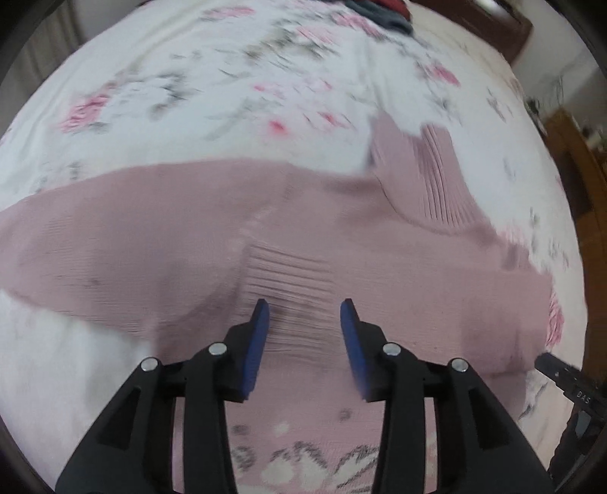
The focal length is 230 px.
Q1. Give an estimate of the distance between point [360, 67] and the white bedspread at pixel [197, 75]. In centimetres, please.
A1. I get 26.8 cm.

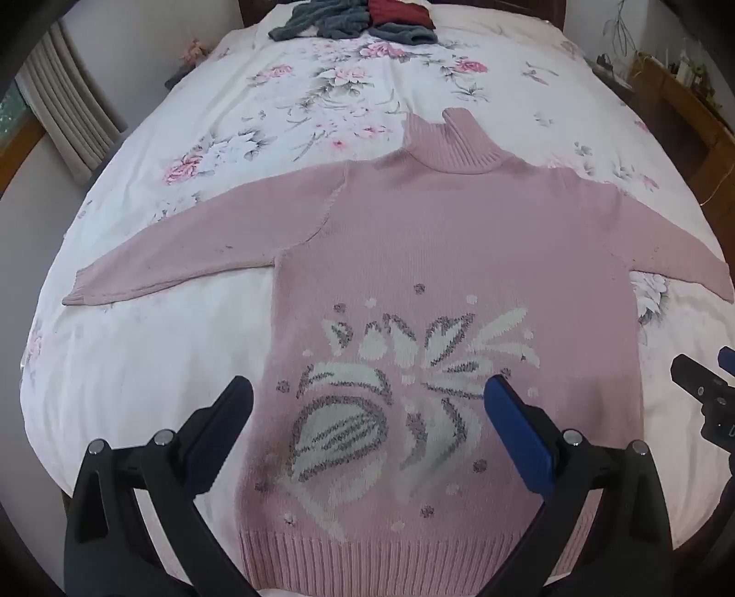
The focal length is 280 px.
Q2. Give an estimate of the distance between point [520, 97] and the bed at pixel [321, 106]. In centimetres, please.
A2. I get 43.7 cm.

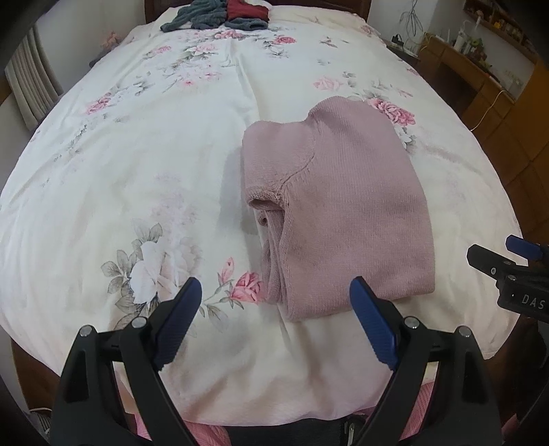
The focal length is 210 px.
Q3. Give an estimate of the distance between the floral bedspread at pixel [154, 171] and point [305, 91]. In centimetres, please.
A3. I get 31.5 cm.

